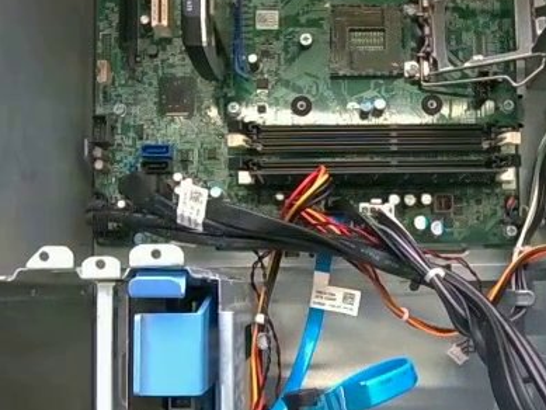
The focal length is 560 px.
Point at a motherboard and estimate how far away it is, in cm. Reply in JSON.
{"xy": [267, 52], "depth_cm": 32.3}
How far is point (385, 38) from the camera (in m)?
0.321
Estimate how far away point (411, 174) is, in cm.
29.9
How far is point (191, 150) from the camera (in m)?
0.321
